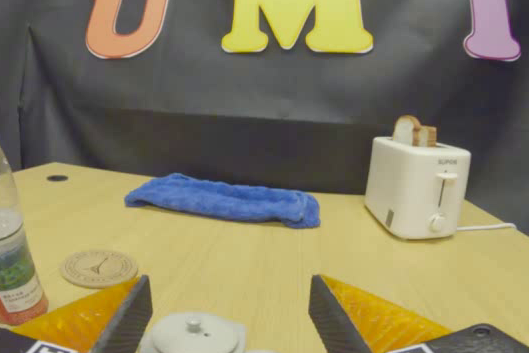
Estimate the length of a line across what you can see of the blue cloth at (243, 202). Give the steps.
Actual span ≈ 35.3 cm
Opposite edges: (139, 188), (318, 212)
Span in pixels = √((318 - 139)² + (212 - 188)²) = 181 px
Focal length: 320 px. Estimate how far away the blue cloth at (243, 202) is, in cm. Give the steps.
Depth = focal length · actual span / span in pixels = 320 · 35.3 / 181 = 62.4 cm
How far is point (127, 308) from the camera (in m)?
0.11
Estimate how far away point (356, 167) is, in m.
0.68
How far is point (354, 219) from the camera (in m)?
0.55
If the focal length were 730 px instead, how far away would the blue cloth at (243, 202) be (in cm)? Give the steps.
Depth = focal length · actual span / span in pixels = 730 · 35.3 / 181 = 142.4 cm
